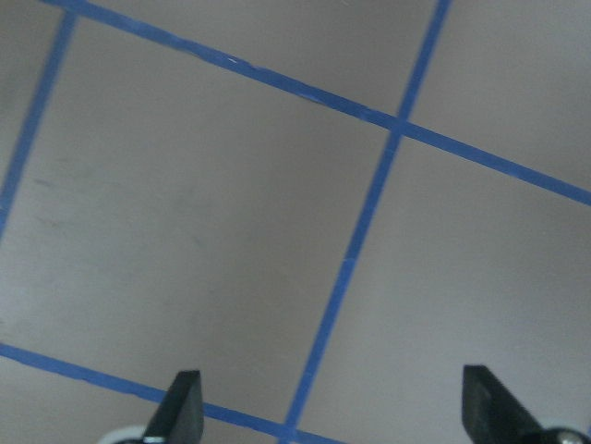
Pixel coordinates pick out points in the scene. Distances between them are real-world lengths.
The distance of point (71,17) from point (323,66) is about 0.170 m.
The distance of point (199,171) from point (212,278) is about 0.076 m.
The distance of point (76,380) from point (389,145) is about 0.279 m.
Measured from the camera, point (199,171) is 0.297 m away.
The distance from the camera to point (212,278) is 0.304 m.
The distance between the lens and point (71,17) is 0.281 m.
